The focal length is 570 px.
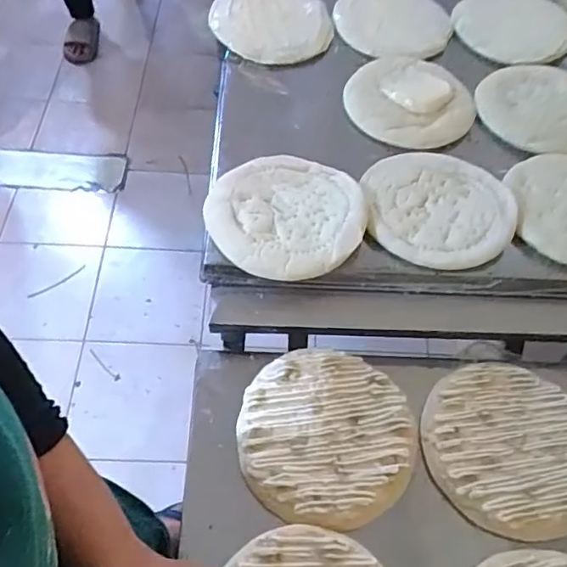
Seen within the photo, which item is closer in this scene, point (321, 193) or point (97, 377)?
point (321, 193)

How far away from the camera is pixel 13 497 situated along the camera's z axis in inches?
7.01

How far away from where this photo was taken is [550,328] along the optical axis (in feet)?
2.351

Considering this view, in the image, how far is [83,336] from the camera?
1520 millimetres

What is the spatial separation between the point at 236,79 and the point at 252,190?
319 millimetres

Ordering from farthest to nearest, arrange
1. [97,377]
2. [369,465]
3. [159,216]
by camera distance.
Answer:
[159,216], [97,377], [369,465]

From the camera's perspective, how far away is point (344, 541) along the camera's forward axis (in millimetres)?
587

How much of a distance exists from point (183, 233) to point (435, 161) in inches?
40.85

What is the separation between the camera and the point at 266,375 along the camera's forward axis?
67.7 cm

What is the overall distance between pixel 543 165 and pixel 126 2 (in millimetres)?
1959

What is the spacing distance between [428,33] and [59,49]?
1.638 meters

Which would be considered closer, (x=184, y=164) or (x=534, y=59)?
(x=534, y=59)

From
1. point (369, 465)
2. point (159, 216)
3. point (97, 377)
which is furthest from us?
point (159, 216)

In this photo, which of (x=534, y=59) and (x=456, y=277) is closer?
(x=456, y=277)

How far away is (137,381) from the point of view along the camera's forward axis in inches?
57.03

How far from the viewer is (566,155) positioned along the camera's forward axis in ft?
2.746

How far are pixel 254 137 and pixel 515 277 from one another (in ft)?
1.763

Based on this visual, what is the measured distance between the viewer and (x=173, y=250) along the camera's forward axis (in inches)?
66.13

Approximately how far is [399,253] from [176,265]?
1048 millimetres

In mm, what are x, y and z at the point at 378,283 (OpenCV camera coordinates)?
(120, 1, 715)

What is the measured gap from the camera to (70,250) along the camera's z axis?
1675 millimetres

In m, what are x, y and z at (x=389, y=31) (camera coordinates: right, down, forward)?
(0.189, -0.451, 1.021)

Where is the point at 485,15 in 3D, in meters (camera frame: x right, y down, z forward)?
(0.355, -0.471, 1.003)
